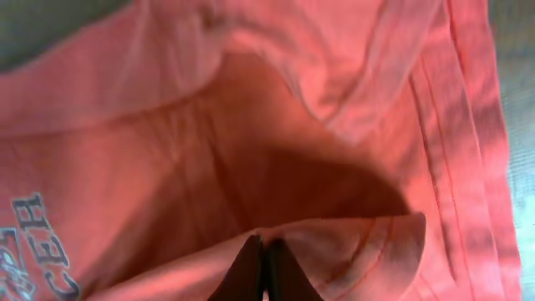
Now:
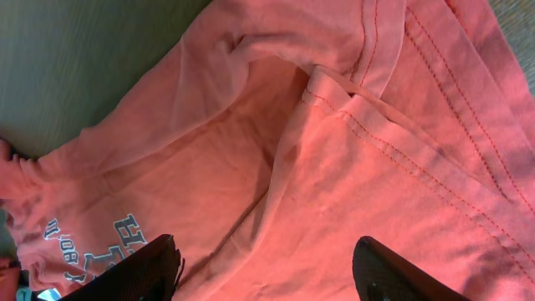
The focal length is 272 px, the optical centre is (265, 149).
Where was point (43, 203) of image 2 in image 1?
out of view
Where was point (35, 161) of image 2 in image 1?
out of view
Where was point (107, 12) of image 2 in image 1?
out of view
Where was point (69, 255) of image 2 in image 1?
out of view
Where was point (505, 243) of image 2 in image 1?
out of view
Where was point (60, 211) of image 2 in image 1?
out of view
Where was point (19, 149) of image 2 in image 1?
out of view
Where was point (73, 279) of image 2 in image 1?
out of view
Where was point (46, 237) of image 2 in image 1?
out of view
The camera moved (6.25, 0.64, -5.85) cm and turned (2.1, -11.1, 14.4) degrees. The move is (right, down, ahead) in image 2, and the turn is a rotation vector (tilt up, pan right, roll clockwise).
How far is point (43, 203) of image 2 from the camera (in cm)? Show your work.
Same point in image 1: out of view, so can't triangulate
Estimated depth ≈ 39.5 cm
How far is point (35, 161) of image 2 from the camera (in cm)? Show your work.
Same point in image 1: out of view, so can't triangulate
Estimated depth ≈ 37.1 cm
